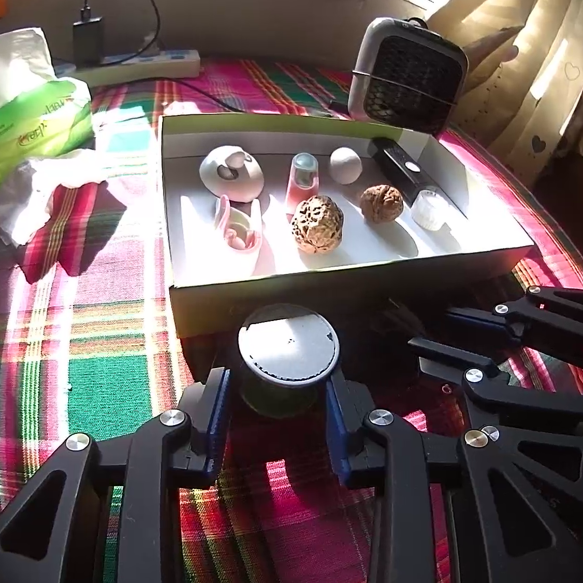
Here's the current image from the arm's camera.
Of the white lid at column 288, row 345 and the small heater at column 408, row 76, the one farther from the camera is the small heater.
